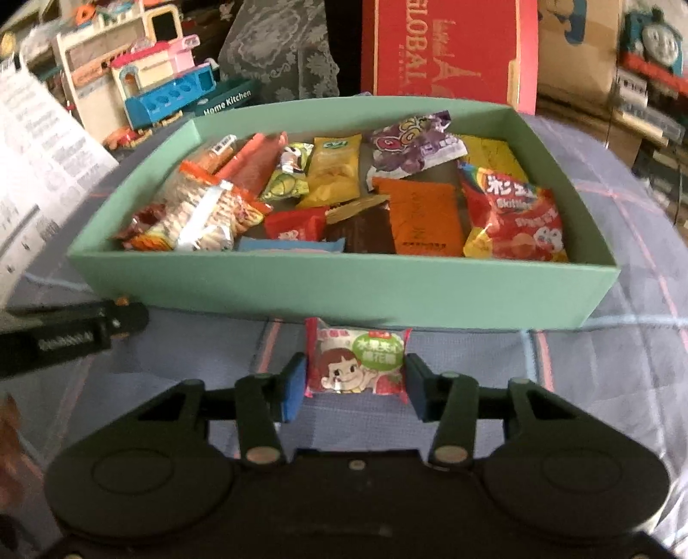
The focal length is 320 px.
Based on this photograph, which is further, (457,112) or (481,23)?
(481,23)

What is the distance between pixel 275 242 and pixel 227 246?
0.111ft

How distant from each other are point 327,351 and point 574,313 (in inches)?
5.64

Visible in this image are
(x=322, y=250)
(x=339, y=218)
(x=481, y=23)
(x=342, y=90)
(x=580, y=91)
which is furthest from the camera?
(x=342, y=90)

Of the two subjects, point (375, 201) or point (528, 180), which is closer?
point (375, 201)

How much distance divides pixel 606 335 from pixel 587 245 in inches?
2.43

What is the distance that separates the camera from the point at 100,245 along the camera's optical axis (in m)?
0.211

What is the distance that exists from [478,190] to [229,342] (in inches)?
7.11

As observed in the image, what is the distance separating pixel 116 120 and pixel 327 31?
665 millimetres

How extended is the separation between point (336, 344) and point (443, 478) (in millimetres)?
96

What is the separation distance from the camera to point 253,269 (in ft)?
0.518

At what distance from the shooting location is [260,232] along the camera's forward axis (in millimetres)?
224

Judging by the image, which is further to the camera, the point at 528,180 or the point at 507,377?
the point at 528,180

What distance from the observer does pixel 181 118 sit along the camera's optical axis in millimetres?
657

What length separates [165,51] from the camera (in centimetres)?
62.3

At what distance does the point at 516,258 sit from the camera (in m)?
0.169

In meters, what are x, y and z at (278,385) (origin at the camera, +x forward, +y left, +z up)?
(0.093, 0.024, -0.031)

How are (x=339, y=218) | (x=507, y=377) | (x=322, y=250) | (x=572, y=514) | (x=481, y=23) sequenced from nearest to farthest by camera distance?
1. (x=572, y=514)
2. (x=507, y=377)
3. (x=322, y=250)
4. (x=339, y=218)
5. (x=481, y=23)

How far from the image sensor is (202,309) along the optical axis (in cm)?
19.6

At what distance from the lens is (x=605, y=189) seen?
0.872 feet

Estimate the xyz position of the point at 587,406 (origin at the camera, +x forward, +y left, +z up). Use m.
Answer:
(0.136, -0.131, -0.070)

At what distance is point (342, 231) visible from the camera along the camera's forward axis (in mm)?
199

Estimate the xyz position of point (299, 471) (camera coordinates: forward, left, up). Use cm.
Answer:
(5.1, 1.0, -3.5)
